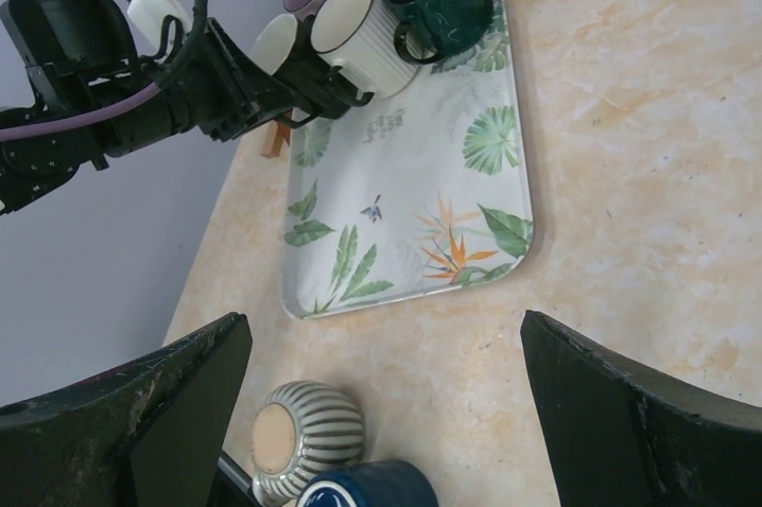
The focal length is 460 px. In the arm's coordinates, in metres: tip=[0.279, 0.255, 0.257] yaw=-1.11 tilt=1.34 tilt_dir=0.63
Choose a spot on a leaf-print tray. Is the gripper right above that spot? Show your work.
Leaf-print tray: at (411, 227)
Going straight down, the gripper lands at: (588, 397)
Offset right in the image ≈ -0.141 m
Offset up in the image ≈ 0.175 m
Image right, in the arm's axes = (cos(yaw), sin(yaw)) = (cos(-1.11), sin(-1.11)) = (0.445, -0.896)
Image up, in the arm's axes = (-sin(yaw), cos(yaw)) = (0.896, 0.445)
Move = offset right * image right + offset up * image up = -0.141 * (0.445, -0.896) + 0.175 * (0.896, 0.445) = (0.094, 0.204) m
Goal = tip + move = (0.279, 0.255) + (0.094, 0.204) = (0.373, 0.459) m
Distance to move = sqrt(0.094^2 + 0.204^2) = 0.225 m
Lined up (within 0.02 m)? 0.225 >= 0.02, so no
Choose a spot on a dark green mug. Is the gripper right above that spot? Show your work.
Dark green mug: at (448, 23)
Going straight down, the gripper lands at: (588, 397)
Offset right in the image ≈ -0.058 m
Offset up in the image ≈ 0.356 m
Image right, in the arm's axes = (cos(yaw), sin(yaw)) = (cos(-1.11), sin(-1.11)) = (0.445, -0.896)
Image up, in the arm's axes = (-sin(yaw), cos(yaw)) = (0.896, 0.445)
Move = offset right * image right + offset up * image up = -0.058 * (0.445, -0.896) + 0.356 * (0.896, 0.445) = (0.293, 0.210) m
Goal = tip + move = (0.279, 0.255) + (0.293, 0.210) = (0.572, 0.465) m
Distance to move = sqrt(0.293^2 + 0.210^2) = 0.360 m
Lined up (within 0.02 m)? 0.360 >= 0.02, so no
